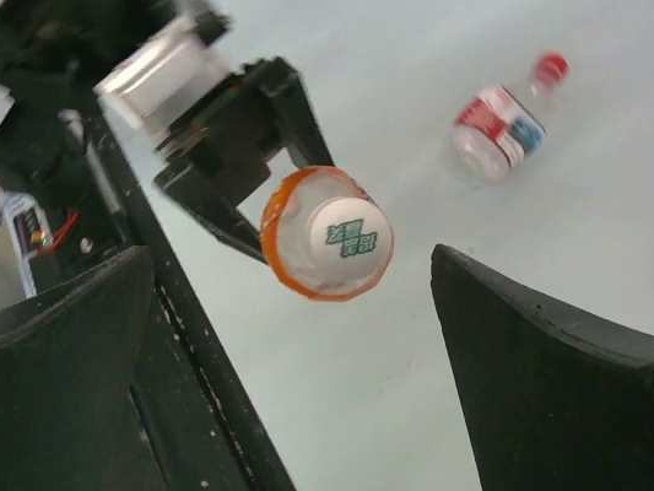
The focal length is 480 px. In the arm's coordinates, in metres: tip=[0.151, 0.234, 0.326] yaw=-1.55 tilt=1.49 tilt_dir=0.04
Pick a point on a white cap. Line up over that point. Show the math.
White cap: at (350, 232)
Going straight down, the gripper lands at: (352, 423)
Gap right in the image: about 0.018 m
Gap up in the image: about 0.020 m
Image right, in the arm's axes = (cos(yaw), sin(yaw)) = (cos(-1.55), sin(-1.55)) = (0.021, -1.000)
Image up, in the arm's axes = (-sin(yaw), cos(yaw)) = (1.000, 0.021)
Move = gap right * image right + gap up * image up = 0.018 * (0.021, -1.000) + 0.020 * (1.000, 0.021) = (0.020, -0.018) m
New position = tip + move = (0.151, 0.234) + (0.020, -0.018) = (0.171, 0.216) m
Length of the move = sqrt(0.020^2 + (-0.018)^2) = 0.027 m
Already lined up (within 0.02 m)? 0.027 >= 0.02, so no
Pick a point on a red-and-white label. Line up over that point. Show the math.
Red-and-white label: at (493, 113)
Going straight down, the gripper lands at: (352, 423)
Gap right in the image: about 0.163 m
Gap up in the image: about 0.270 m
Image right, in the arm's axes = (cos(yaw), sin(yaw)) = (cos(-1.55), sin(-1.55)) = (0.021, -1.000)
Image up, in the arm's axes = (-sin(yaw), cos(yaw)) = (1.000, 0.021)
Move = gap right * image right + gap up * image up = 0.163 * (0.021, -1.000) + 0.270 * (1.000, 0.021) = (0.273, -0.157) m
New position = tip + move = (0.151, 0.234) + (0.273, -0.157) = (0.424, 0.077) m
Length of the move = sqrt(0.273^2 + (-0.157)^2) = 0.315 m
Already lined up (within 0.02 m)? 0.315 >= 0.02, so no
